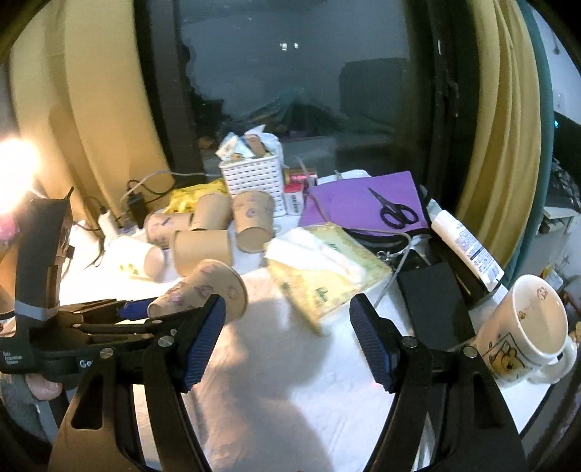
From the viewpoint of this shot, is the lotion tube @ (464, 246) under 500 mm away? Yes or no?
yes
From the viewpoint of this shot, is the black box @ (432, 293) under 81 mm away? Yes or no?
no
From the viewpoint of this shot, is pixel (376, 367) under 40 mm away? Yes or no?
no
